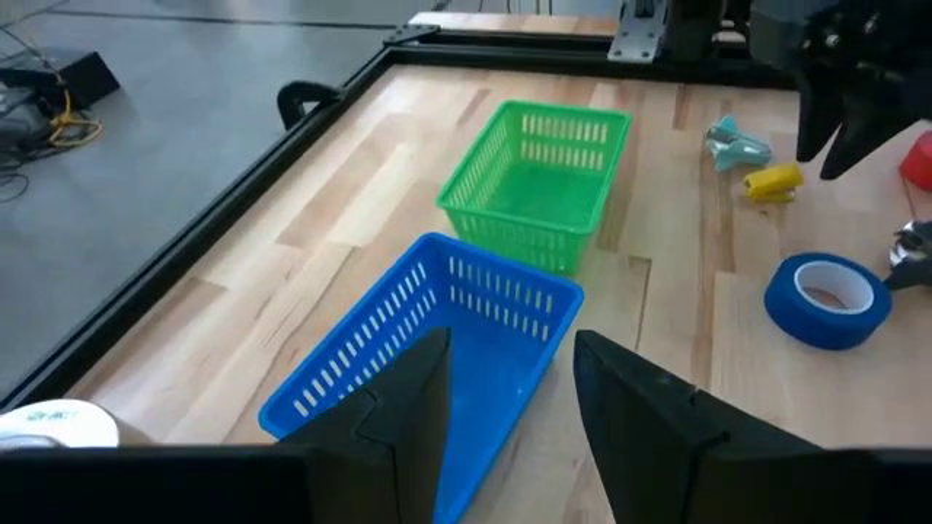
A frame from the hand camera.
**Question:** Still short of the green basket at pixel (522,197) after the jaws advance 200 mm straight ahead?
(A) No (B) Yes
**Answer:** (B)

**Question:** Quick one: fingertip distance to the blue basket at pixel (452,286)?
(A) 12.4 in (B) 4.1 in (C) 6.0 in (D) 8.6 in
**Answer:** (D)

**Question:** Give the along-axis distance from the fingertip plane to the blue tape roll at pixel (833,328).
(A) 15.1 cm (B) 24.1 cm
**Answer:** (A)

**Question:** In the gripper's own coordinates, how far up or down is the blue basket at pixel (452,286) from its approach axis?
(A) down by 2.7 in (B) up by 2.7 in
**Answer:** (A)

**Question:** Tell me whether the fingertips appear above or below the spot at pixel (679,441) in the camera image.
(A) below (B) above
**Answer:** (B)

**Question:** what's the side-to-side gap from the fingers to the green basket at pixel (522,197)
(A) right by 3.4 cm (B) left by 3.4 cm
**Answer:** (A)

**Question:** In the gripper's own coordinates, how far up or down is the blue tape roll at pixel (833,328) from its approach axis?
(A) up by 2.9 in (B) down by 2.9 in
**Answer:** (B)

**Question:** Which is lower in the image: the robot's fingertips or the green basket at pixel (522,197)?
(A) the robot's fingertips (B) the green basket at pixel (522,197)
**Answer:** (A)

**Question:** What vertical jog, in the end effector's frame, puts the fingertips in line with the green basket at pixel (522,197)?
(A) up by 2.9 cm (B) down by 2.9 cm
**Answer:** (B)

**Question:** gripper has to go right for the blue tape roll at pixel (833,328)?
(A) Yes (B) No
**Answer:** (A)

